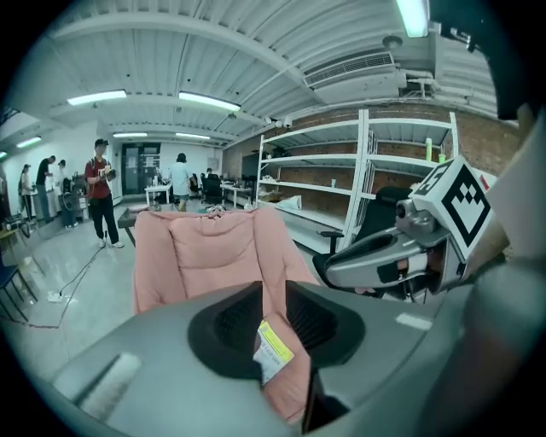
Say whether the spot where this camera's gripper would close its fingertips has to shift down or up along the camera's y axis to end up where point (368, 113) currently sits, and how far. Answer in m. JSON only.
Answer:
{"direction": "up", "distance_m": 1.227}

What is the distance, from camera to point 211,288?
447mm

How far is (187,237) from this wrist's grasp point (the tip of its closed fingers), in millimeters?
458

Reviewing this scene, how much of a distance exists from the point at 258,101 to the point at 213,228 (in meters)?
3.358

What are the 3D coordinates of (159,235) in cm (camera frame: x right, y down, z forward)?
(-39.2, 6.0, 36.1)

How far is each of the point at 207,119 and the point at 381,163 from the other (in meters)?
4.663

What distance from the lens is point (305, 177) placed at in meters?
2.527

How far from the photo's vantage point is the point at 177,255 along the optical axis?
0.410 m

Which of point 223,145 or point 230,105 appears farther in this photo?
point 223,145

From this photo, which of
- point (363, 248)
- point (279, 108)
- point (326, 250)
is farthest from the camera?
point (279, 108)

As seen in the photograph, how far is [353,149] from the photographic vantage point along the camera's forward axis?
5.624 feet

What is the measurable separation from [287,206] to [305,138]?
4.103 ft

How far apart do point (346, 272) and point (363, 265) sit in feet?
0.065

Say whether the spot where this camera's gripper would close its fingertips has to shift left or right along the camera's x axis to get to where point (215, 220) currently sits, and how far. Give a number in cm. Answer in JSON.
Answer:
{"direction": "left", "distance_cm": 24.8}

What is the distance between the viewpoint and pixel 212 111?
9.026 ft

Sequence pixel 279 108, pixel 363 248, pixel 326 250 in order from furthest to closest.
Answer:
pixel 279 108, pixel 326 250, pixel 363 248

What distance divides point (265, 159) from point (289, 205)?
123.5 cm

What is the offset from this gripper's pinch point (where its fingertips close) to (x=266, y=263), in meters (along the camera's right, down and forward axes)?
(-0.033, 0.151, 0.458)

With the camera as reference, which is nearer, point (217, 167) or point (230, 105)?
point (230, 105)

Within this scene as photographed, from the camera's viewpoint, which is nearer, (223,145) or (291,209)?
(291,209)

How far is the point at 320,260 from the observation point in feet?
3.292

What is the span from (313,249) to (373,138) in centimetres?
199.0

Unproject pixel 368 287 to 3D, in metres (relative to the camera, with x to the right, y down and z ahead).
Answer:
(0.098, 0.069, 0.103)

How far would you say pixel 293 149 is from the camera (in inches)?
102.92

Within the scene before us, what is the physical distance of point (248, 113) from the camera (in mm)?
2986

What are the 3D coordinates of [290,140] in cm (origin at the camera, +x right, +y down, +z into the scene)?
(34.6, -147.1, 218.7)

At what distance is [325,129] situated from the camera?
4.879 ft
